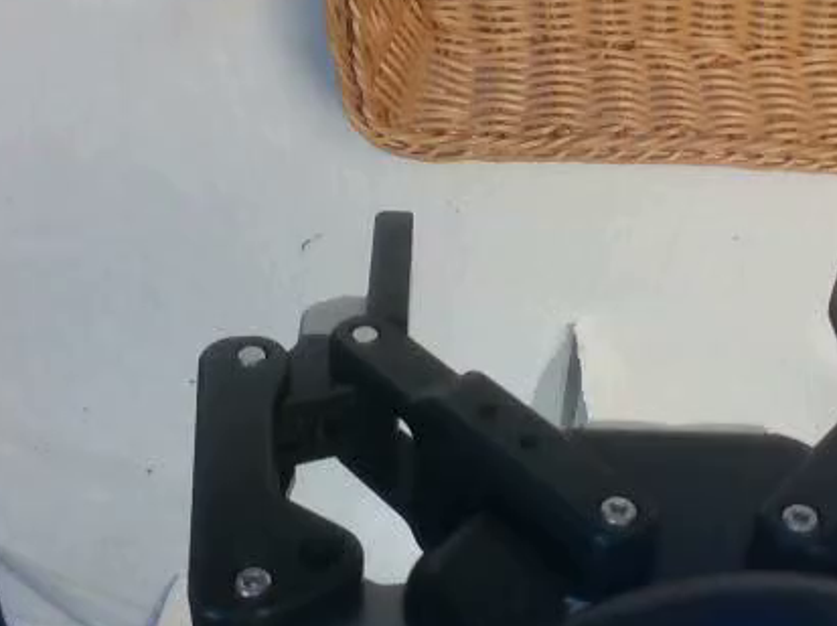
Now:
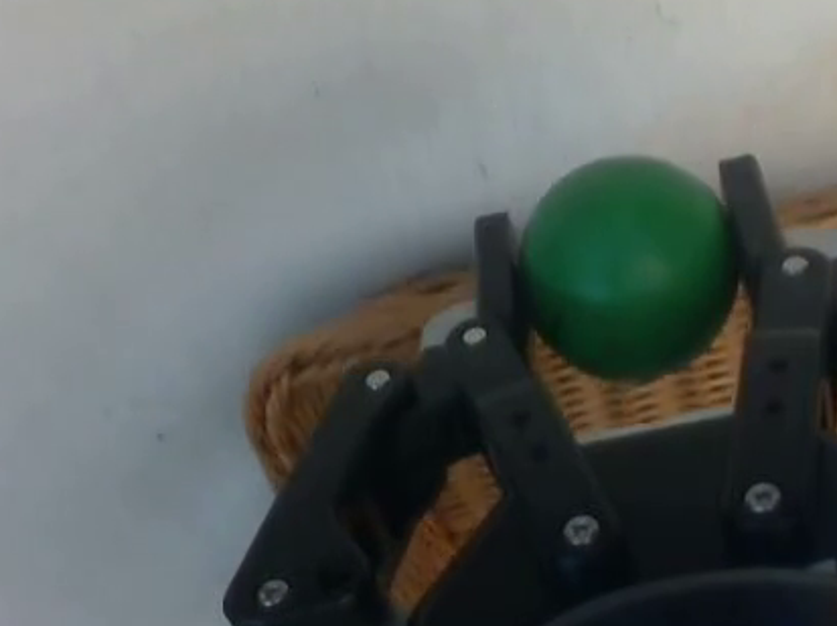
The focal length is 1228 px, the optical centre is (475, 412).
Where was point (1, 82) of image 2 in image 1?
out of view
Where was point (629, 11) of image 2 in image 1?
out of view
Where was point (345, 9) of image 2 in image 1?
out of view
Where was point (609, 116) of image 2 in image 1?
out of view
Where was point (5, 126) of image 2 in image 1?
out of view
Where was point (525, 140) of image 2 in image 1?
out of view
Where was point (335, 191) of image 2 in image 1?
out of view
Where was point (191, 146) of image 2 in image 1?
out of view
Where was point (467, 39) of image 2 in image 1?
out of view
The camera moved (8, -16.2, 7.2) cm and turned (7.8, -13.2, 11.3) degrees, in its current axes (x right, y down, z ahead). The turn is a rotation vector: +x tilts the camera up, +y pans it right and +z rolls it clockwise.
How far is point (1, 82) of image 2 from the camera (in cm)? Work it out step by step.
In image 1: out of view, so can't triangulate
Depth by eye ≈ 38.8 cm
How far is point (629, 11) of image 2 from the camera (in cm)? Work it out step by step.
In image 1: out of view, so can't triangulate
Depth by eye ≈ 36.5 cm
